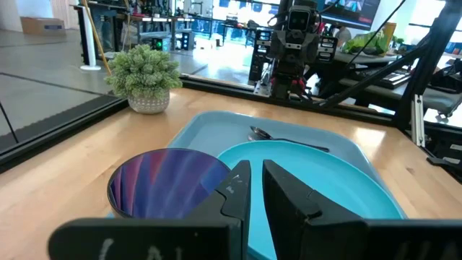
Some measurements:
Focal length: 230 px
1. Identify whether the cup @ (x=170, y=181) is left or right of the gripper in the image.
left
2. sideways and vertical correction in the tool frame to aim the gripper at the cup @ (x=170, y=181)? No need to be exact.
left 6 cm / down 5 cm
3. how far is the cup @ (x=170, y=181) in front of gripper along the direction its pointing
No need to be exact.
8 cm
